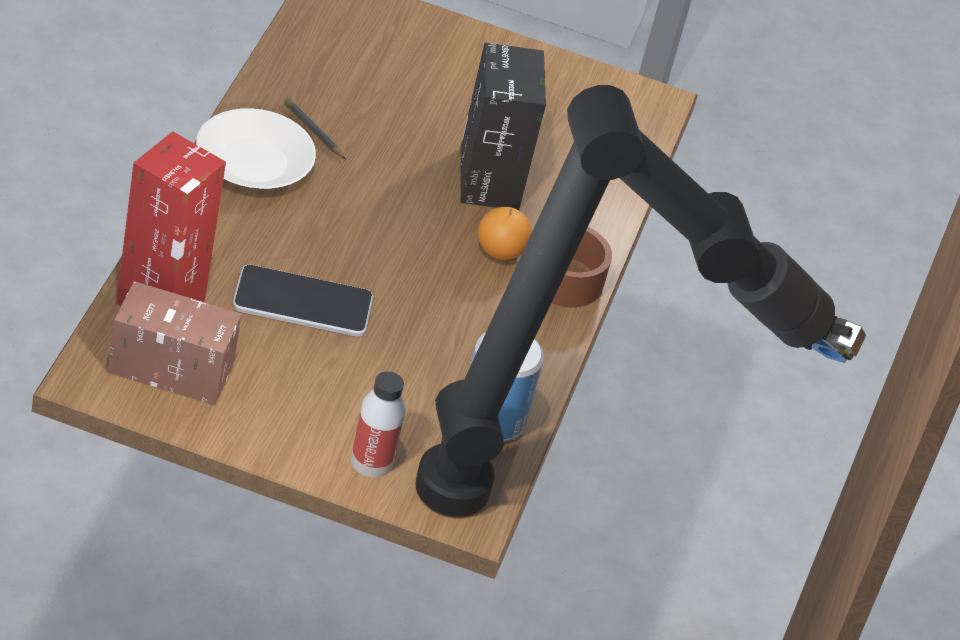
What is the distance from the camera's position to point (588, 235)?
10.608 feet

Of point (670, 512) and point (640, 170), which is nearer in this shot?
point (640, 170)

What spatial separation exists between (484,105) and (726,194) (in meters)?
0.520

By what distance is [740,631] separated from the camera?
13.668 ft

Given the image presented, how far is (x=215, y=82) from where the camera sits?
4847mm

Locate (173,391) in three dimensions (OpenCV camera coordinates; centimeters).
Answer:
(-32.7, 7.6, 299.8)

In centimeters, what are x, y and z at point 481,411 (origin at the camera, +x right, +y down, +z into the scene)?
(0.2, 9.3, 285.6)

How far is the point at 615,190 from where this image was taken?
3.366 m

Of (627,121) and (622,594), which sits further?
(622,594)

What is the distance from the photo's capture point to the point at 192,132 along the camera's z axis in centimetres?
474.4

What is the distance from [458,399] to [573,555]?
138.2 cm

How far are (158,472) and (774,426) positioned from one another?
998 millimetres

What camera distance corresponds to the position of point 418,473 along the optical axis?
2.947m

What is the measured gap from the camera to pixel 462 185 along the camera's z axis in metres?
3.299

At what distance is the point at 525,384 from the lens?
9.748ft

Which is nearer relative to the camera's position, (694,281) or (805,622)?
(805,622)

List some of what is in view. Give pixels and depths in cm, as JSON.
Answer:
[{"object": "phone", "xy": [303, 300], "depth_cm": 312.4}, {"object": "box", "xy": [172, 218], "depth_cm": 295.2}]

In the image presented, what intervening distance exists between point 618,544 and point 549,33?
1223mm
